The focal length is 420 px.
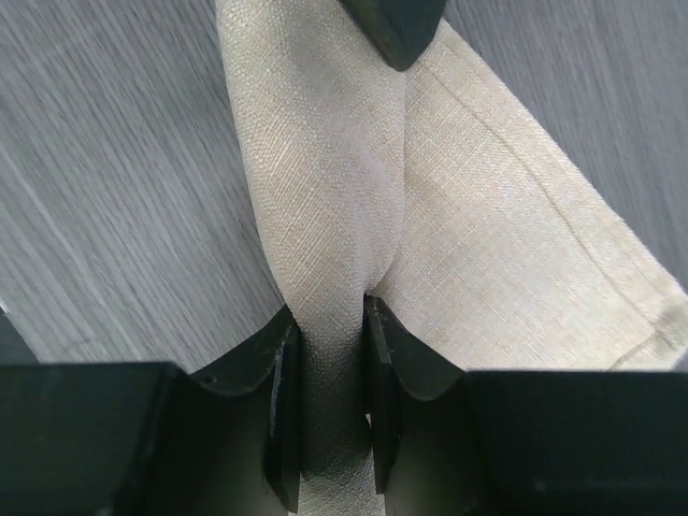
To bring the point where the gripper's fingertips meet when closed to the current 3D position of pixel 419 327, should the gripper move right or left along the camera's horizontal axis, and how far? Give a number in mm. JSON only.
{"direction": "right", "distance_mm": 30}

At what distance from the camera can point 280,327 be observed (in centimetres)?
11.1

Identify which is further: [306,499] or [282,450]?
[306,499]

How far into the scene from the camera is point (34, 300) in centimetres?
13.9

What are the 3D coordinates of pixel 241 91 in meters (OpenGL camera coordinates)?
(-0.027, 0.042, -0.107)

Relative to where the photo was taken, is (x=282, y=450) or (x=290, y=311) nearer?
(x=282, y=450)

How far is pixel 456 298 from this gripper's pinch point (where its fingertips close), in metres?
0.045

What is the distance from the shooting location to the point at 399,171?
138 millimetres

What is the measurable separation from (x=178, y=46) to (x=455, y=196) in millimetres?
103

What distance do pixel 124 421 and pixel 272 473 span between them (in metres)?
0.050

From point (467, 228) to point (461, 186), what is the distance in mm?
15

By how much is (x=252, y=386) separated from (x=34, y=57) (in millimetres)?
127

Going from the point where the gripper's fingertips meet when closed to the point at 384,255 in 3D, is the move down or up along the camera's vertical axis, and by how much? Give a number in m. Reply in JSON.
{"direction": "up", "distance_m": 0.019}

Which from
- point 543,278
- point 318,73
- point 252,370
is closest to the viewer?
point 252,370

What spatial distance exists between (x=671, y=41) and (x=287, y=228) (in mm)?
156

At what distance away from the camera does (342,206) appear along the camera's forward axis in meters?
0.114

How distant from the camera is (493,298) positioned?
16.1 cm

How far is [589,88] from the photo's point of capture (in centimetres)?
15.0

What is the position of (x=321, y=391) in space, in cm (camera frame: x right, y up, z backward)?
(-0.6, -3.6, -11.2)

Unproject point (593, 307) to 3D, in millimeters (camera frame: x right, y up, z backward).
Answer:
(100, -20, -168)

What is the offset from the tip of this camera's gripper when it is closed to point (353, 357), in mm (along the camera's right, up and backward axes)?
(5, -9, 35)

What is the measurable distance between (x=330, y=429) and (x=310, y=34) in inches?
4.11

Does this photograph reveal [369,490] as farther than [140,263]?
No

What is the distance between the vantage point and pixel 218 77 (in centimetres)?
13.4

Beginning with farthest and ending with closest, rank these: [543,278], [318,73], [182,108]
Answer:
[543,278] > [182,108] > [318,73]

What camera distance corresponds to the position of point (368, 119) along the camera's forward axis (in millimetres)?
126

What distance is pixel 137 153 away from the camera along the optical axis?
135mm
